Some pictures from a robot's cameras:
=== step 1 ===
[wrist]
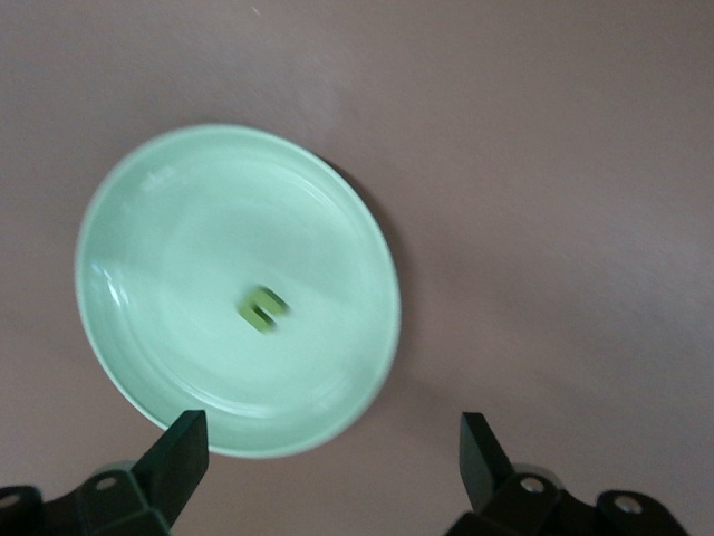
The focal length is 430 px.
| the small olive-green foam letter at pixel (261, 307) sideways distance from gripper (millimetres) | 52 to the left |
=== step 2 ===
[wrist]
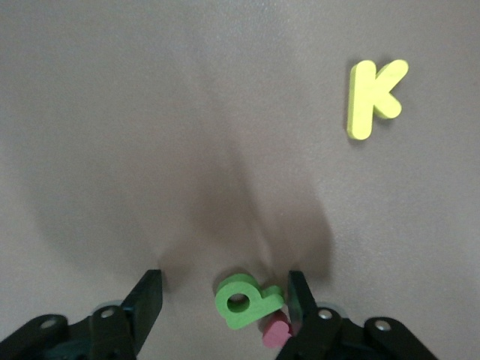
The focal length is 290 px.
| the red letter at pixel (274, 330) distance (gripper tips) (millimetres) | 35 |
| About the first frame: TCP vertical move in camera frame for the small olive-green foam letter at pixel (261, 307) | up |
